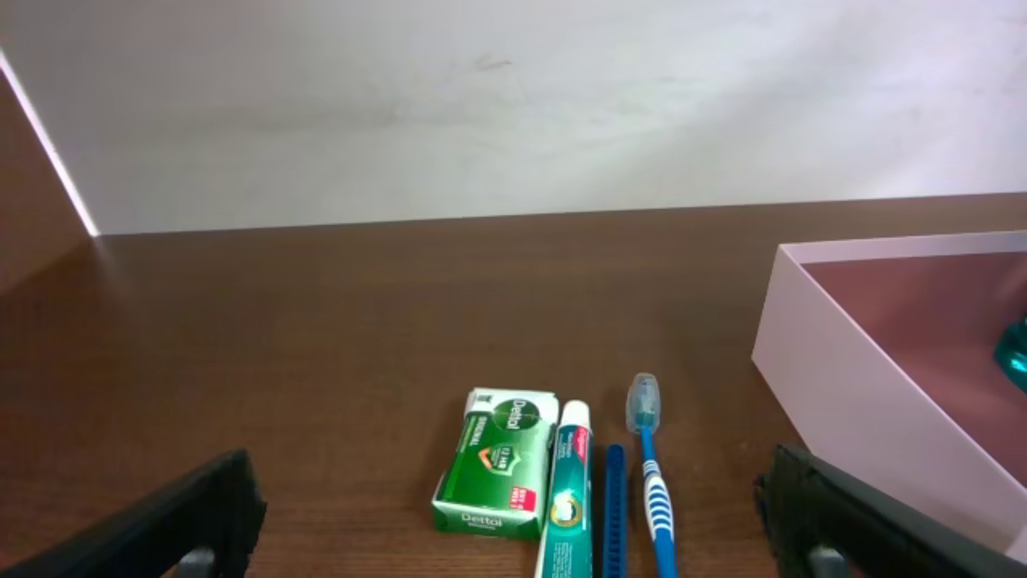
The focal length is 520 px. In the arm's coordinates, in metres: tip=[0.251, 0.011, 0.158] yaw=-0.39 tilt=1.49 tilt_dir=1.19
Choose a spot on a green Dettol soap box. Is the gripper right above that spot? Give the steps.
Green Dettol soap box: at (490, 492)
Going straight down, the gripper lands: below the picture
Gap right in the picture ≈ -0.019 m
Gap up in the picture ≈ 0.110 m
Picture right, in the arm's axes = (cos(yaw), sin(yaw)) = (cos(-0.39), sin(-0.39)) = (0.925, -0.380)
Picture up, in the arm's axes = (-sin(yaw), cos(yaw)) = (0.380, 0.925)
Move = gap right × picture right + gap up × picture up = -0.019 × (0.925, -0.380) + 0.110 × (0.380, 0.925) = (0.024, 0.109) m
New position = tip + move = (0.251, 0.011) + (0.024, 0.109) = (0.275, 0.120) m
Length of the move = √(0.024² + 0.109²) = 0.112 m
Lined up (within 0.02 m)? 0.112 ≥ 0.02, so no
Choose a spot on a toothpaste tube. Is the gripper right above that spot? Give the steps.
Toothpaste tube: at (565, 553)
Going straight down, the gripper lands: below the picture
Gap right in the picture ≈ 0.016 m
Gap up in the picture ≈ 0.084 m
Picture right, in the arm's axes = (cos(yaw), sin(yaw)) = (cos(-0.39), sin(-0.39)) = (0.925, -0.380)
Picture up, in the arm's axes = (-sin(yaw), cos(yaw)) = (0.380, 0.925)
Move = gap right × picture right + gap up × picture up = 0.016 × (0.925, -0.380) + 0.084 × (0.380, 0.925) = (0.047, 0.072) m
New position = tip + move = (0.251, 0.011) + (0.047, 0.072) = (0.298, 0.083) m
Length of the move = √(0.047² + 0.072²) = 0.086 m
Lined up (within 0.02 m)? 0.086 ≥ 0.02, so no
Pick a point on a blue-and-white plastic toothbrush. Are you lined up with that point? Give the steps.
Blue-and-white plastic toothbrush: at (644, 395)
Going straight down, the gripper lands: below the picture
Gap right in the picture ≈ 0.073 m
Gap up in the picture ≈ 0.182 m
Picture right, in the arm's axes = (cos(yaw), sin(yaw)) = (cos(-0.39), sin(-0.39)) = (0.925, -0.380)
Picture up, in the arm's axes = (-sin(yaw), cos(yaw)) = (0.380, 0.925)
Move = gap right × picture right + gap up × picture up = 0.073 × (0.925, -0.380) + 0.182 × (0.380, 0.925) = (0.137, 0.141) m
New position = tip + move = (0.251, 0.011) + (0.137, 0.141) = (0.388, 0.152) m
Length of the move = √(0.137² + 0.141²) = 0.197 m
Lined up (within 0.02 m)? 0.197 ≥ 0.02, so no
